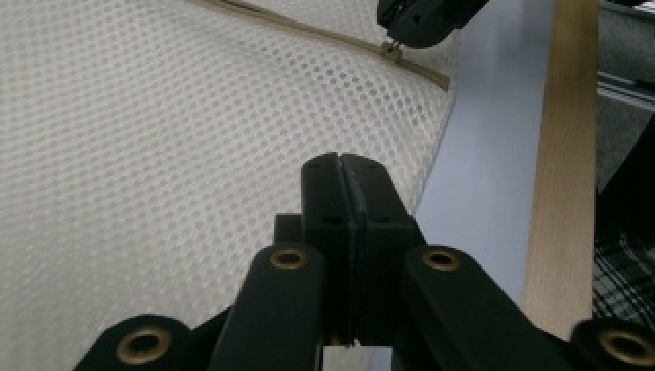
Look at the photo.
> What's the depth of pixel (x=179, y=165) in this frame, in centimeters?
15.2 centimeters
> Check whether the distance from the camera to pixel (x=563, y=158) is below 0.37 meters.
yes
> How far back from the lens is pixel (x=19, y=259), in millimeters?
121 millimeters
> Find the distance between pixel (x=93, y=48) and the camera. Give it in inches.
6.8 inches
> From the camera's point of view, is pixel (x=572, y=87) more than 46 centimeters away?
no
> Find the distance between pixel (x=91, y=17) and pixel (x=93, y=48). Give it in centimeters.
1.7 centimeters
